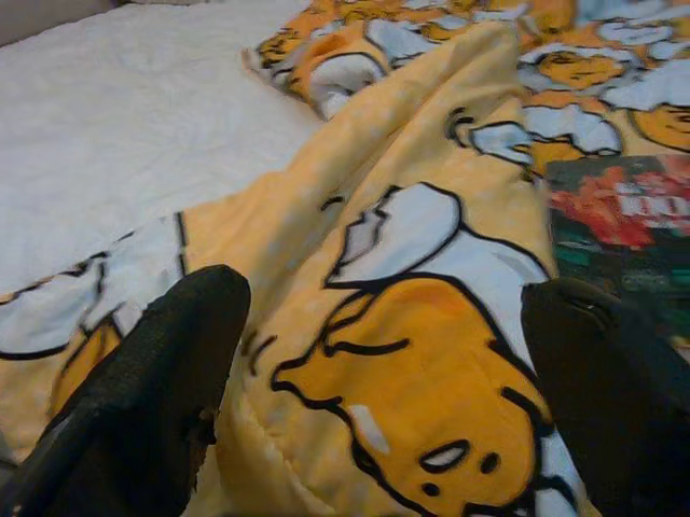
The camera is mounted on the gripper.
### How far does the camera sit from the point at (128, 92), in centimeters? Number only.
75.4

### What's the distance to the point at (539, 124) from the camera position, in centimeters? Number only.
46.8

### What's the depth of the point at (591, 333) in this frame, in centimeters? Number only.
7.7

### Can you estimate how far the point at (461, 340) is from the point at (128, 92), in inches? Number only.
29.3

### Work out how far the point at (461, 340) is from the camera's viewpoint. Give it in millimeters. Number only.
250

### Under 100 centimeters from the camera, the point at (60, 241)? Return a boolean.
True

